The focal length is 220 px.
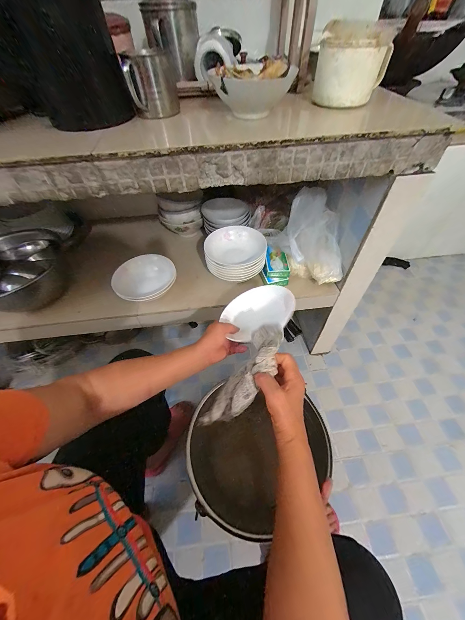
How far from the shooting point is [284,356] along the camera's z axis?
1.191 ft

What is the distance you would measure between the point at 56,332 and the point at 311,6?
95.9 cm

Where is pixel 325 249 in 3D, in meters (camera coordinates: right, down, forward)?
(0.248, -0.162, 0.604)

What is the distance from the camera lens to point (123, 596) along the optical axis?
0.204m

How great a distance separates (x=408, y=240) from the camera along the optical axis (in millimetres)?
1160

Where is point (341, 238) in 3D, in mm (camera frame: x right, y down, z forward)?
(296, -195, 611)

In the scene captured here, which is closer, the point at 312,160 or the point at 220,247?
the point at 312,160

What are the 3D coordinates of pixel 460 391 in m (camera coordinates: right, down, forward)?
(0.838, 0.301, 0.825)

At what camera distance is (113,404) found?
0.365 meters

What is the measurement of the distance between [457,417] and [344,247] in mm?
742

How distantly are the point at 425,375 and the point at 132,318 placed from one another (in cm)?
107.9

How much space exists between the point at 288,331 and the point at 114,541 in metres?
0.694

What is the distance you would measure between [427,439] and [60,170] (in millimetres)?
1181

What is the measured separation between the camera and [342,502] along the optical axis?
0.661 metres

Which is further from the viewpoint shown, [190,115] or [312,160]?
[190,115]

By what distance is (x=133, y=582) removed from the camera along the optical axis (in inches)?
8.57

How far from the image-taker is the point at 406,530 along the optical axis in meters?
0.614

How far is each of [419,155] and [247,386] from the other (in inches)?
19.82

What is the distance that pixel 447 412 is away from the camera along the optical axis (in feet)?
2.582

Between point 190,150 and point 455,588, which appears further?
point 455,588

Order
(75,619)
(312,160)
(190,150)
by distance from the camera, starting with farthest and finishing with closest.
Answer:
(312,160) > (190,150) > (75,619)

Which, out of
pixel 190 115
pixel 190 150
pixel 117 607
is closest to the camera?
pixel 117 607

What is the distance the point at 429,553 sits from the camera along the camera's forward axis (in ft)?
1.926
